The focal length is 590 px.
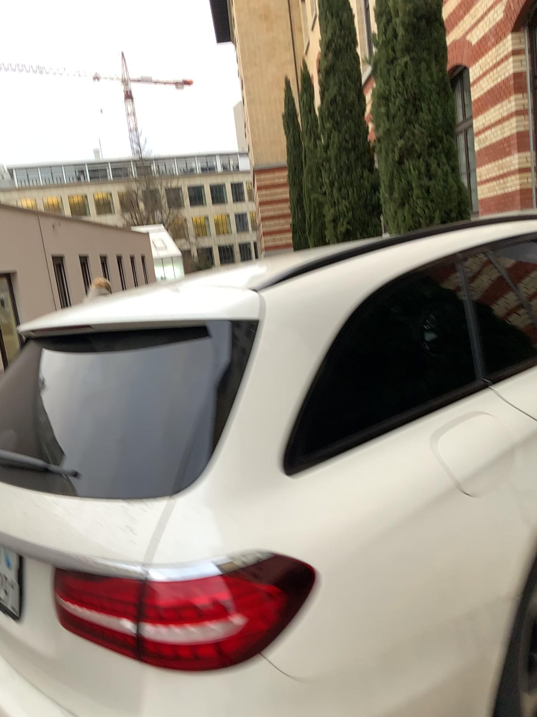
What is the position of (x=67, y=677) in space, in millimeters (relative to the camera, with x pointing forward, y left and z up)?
(1202, 405, -661)

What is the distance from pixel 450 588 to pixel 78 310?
1.06 m

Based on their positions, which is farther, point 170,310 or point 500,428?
point 500,428

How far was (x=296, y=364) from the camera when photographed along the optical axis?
126cm

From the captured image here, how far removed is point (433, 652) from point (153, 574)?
1.88 feet

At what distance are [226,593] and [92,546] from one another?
0.27 m

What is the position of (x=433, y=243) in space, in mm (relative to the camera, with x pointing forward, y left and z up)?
(1709, -478, 307)

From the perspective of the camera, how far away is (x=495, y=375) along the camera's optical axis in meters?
1.59

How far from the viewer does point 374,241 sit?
168 cm

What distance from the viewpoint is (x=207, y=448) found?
111cm

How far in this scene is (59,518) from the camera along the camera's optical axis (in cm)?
117

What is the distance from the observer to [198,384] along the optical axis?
120cm

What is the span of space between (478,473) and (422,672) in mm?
429

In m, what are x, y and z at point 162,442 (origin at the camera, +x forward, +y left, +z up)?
(1.15, 0.20, -0.18)

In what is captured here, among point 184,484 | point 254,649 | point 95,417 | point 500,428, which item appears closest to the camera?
point 254,649

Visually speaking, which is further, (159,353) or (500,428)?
(500,428)

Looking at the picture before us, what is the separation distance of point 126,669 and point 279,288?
0.82 m

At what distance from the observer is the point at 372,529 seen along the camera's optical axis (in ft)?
3.67

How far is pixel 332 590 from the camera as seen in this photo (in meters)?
1.04

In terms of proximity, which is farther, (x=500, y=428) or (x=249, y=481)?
(x=500, y=428)

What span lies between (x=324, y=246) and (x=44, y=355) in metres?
0.87

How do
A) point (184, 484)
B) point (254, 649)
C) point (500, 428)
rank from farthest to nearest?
point (500, 428) > point (184, 484) > point (254, 649)

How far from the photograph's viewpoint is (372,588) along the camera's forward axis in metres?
1.08
